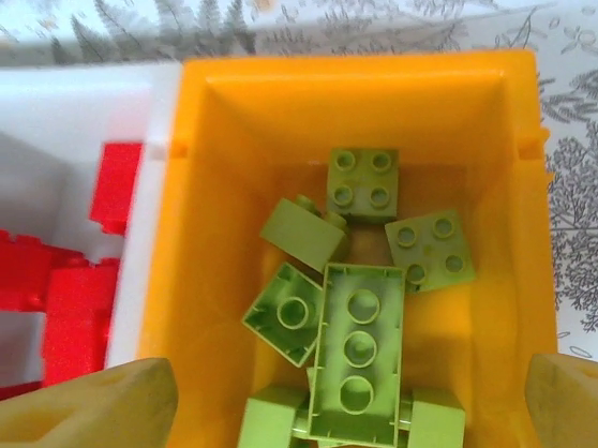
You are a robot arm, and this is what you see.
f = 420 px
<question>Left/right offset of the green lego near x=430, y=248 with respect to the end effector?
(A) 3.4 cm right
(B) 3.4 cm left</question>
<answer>(A)</answer>
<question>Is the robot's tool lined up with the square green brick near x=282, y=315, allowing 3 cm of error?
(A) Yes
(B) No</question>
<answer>(B)</answer>
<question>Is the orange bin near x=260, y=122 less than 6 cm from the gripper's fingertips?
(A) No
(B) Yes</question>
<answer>(A)</answer>
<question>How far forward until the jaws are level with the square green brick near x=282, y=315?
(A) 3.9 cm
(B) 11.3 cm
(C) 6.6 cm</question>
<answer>(C)</answer>
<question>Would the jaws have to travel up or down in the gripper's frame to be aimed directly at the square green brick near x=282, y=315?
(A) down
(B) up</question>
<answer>(A)</answer>
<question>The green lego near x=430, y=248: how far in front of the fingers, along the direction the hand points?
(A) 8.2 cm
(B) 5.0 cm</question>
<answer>(A)</answer>
